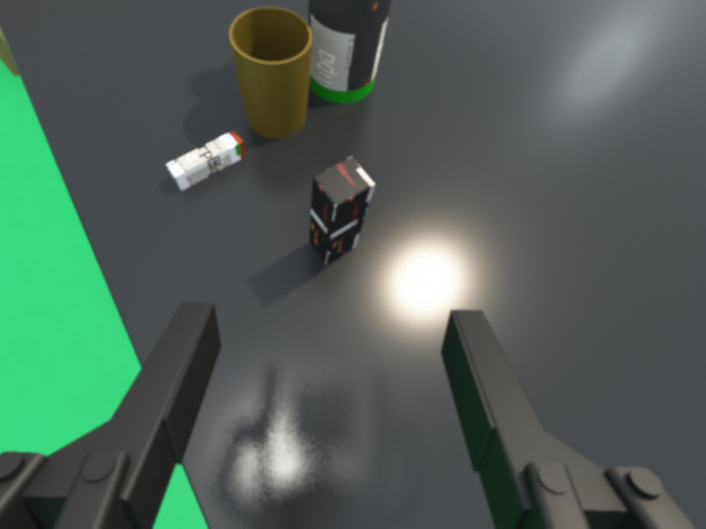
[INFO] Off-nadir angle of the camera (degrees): 23
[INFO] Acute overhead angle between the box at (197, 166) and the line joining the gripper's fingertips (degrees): 39
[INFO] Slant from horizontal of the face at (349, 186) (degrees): 0
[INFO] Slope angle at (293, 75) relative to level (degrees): 88
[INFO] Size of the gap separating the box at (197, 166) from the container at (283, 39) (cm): 2.1
